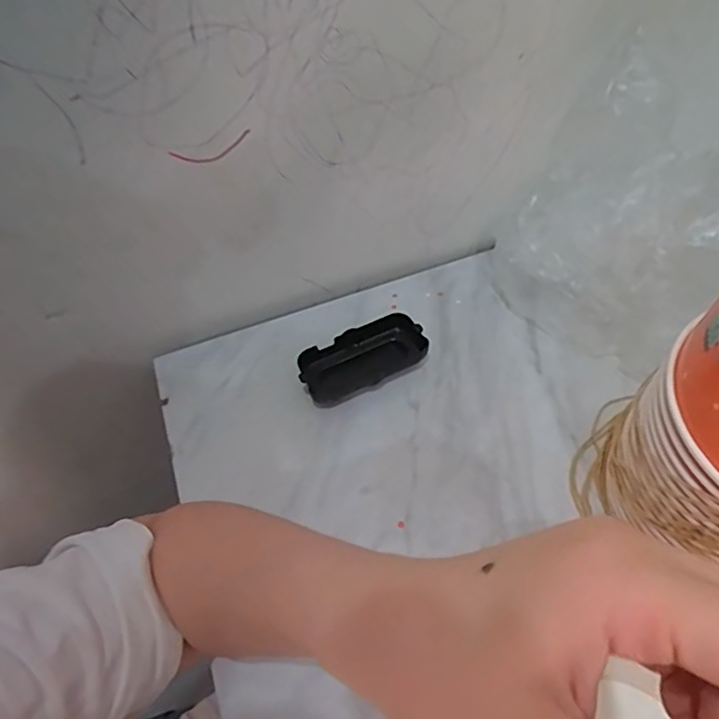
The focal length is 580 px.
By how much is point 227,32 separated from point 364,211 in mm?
187

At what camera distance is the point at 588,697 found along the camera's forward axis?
0.492 ft

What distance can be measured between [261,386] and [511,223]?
0.945 ft

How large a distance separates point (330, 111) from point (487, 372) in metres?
0.248

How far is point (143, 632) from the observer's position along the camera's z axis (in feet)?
1.004

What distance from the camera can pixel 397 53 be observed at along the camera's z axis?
1.352ft

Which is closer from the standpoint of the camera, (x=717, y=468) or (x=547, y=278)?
(x=717, y=468)

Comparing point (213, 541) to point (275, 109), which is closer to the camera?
point (213, 541)

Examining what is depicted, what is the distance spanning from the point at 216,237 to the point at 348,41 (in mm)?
190

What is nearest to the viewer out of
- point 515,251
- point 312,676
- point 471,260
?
point 312,676

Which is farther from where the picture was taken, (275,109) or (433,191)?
(433,191)

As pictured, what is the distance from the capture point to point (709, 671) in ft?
0.448

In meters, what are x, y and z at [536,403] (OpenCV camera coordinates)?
(0.148, 0.037, 0.487)

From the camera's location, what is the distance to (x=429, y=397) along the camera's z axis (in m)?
0.502

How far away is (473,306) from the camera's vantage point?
554 mm

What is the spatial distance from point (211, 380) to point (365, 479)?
17.5cm

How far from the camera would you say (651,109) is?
0.469 metres

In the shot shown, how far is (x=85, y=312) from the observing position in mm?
527

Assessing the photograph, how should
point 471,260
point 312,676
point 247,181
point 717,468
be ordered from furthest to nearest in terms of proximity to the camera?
point 471,260 > point 247,181 > point 312,676 > point 717,468

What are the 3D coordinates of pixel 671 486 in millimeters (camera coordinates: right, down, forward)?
(182, 74, 341)

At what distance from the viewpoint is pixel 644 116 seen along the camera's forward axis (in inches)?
18.39

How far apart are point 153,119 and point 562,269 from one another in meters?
0.335

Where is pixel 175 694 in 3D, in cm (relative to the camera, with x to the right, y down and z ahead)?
(-21.1, 38.4, 66.9)
